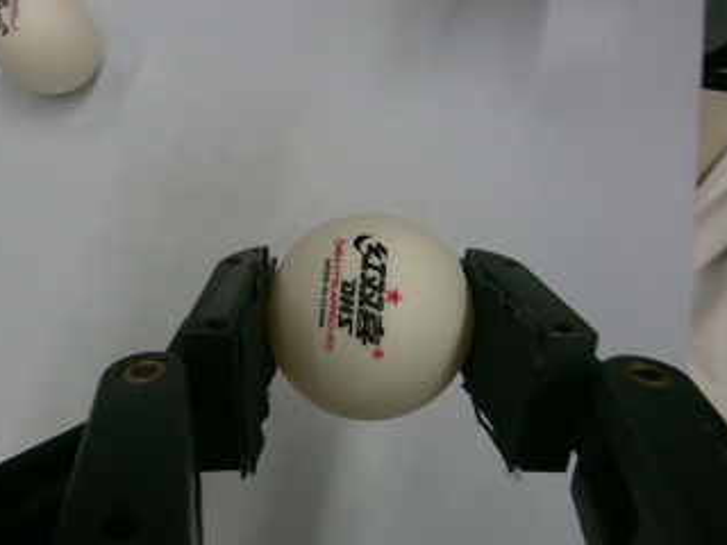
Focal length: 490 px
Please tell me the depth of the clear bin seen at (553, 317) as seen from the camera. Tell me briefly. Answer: This photo doesn't show any clear bin.
